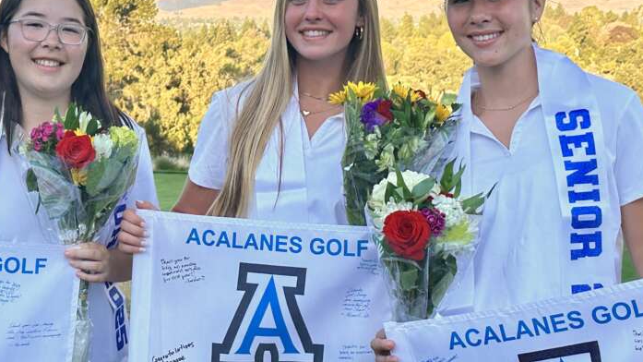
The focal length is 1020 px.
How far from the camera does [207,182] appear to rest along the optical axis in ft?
11.3

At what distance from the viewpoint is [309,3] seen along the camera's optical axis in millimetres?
3350

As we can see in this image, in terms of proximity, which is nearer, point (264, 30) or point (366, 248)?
point (366, 248)

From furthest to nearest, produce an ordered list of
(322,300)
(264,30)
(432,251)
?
(264,30) → (322,300) → (432,251)

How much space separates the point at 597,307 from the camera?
2.95 m

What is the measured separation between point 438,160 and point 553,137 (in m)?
0.34

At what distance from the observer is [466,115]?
10.1ft

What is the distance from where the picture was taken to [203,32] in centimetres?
3509

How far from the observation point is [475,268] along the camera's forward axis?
2.99 metres

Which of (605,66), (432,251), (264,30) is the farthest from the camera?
(264,30)

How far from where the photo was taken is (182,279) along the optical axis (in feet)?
10.5

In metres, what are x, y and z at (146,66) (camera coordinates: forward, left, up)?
(33.62, 5.85, 3.80)

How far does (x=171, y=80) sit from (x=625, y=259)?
926 inches

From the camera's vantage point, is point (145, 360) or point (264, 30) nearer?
point (145, 360)

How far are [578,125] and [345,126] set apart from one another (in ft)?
2.30

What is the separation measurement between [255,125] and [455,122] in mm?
686

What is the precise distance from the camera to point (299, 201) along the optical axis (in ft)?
10.7

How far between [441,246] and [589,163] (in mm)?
598

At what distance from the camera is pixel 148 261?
3187 millimetres

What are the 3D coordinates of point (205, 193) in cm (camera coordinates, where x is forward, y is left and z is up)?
(348, 40, -4)

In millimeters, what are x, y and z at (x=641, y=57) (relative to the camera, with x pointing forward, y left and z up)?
(29889, -9243, 3571)

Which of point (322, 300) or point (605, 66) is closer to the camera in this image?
point (322, 300)

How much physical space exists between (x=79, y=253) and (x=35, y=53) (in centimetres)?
64
